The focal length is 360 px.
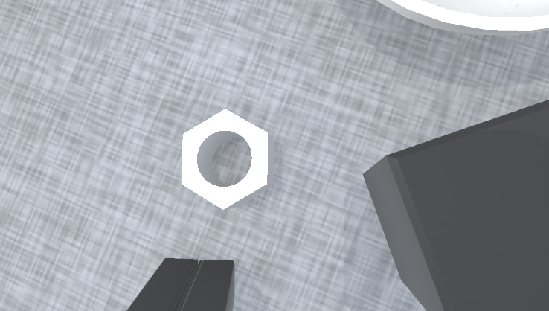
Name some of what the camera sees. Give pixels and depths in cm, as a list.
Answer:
- block (501, 218): 5.7 cm
- nut (204, 152): 11.3 cm

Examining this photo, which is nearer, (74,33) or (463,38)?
(463,38)

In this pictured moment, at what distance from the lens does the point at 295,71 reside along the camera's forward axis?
121 mm

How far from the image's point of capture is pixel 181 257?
0.393 ft

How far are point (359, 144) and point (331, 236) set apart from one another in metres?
0.03

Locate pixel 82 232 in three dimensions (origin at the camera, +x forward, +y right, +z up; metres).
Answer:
(0.126, -0.065, -0.026)

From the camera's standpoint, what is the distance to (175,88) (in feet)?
0.42

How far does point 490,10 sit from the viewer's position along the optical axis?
0.339 ft

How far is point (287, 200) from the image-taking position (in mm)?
116

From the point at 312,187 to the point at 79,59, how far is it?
95 millimetres

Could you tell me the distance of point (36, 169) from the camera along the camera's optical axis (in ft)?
0.43

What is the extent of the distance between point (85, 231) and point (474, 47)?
0.14 meters

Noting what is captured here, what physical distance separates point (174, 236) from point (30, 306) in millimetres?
56

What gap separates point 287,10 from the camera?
124 millimetres

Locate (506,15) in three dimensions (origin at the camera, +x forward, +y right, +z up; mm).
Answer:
(99, 64, 39)

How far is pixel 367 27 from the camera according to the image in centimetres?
11.9
